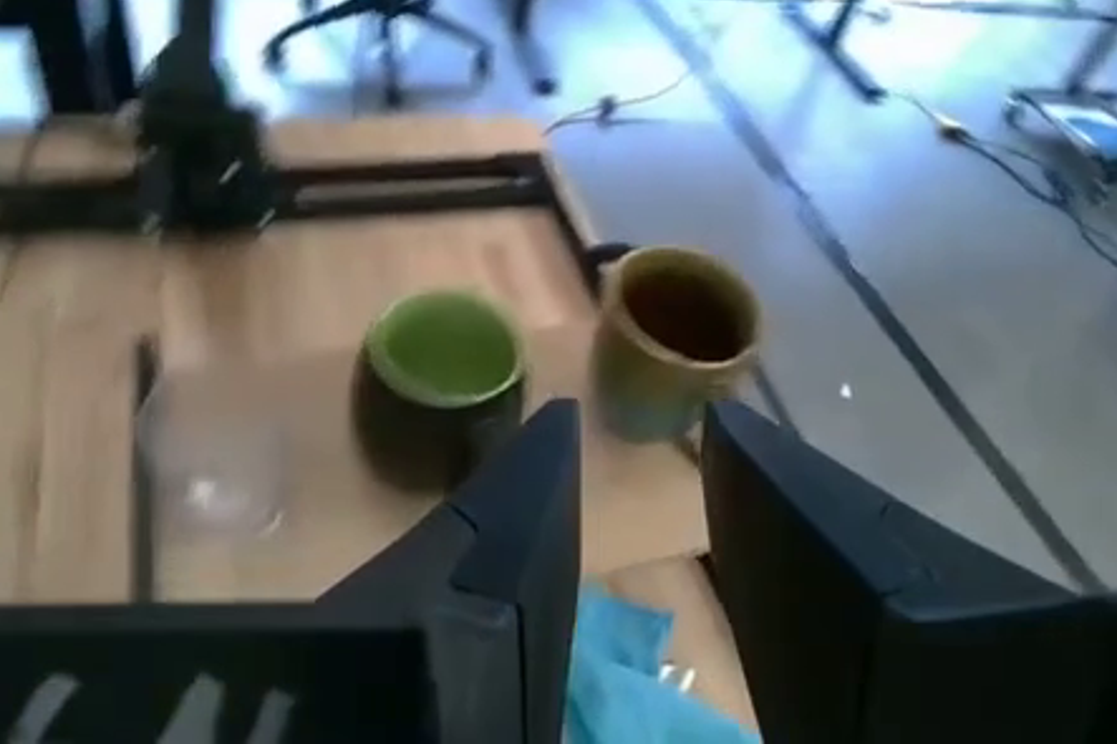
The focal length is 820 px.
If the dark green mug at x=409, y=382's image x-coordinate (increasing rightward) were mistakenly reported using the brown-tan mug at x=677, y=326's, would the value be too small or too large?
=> too large
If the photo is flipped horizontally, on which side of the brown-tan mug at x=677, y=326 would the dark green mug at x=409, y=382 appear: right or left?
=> right
